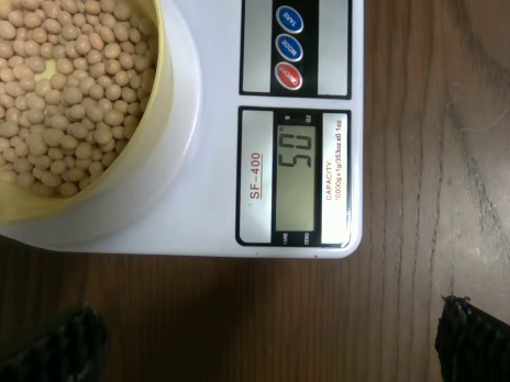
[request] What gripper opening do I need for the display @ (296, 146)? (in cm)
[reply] Just about 1.8 cm.
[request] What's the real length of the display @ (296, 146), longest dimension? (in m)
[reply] Approximately 0.051 m.
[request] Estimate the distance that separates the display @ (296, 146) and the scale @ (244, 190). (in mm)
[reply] About 33 mm.
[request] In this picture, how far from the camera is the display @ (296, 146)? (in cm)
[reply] The camera is 17.6 cm from the display @ (296, 146).
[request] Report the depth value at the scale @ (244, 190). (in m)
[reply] The depth is 0.174 m.
